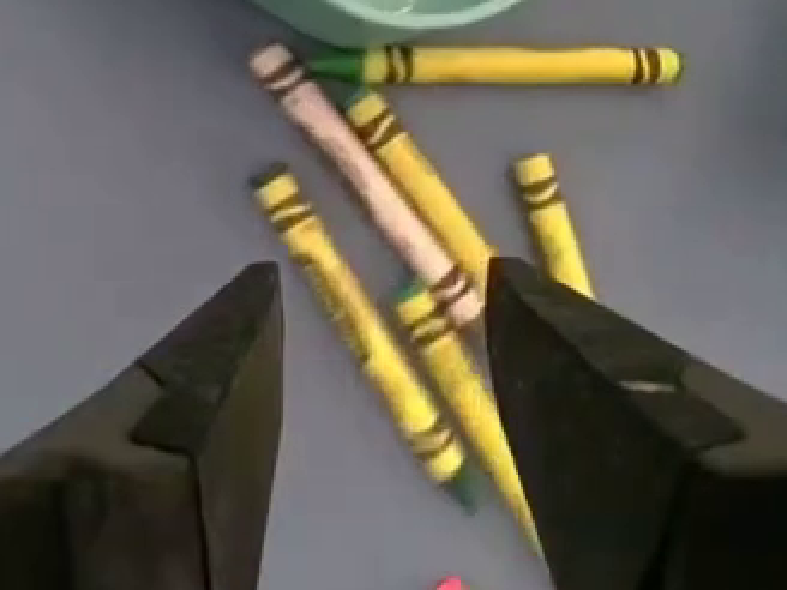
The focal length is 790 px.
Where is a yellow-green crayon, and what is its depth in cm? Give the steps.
Location: (433, 440)
Edges: (263, 172), (474, 504)
Size in the image = √((474 - 263)² + (504 - 172)²) = 393 px
Real size ≈ 9.0 cm
Depth = focal length · real size / size in the image = 790 · 9.0 / 393 = 18.1 cm
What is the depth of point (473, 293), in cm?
17.8
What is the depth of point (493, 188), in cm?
18.6
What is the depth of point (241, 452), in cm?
7.4
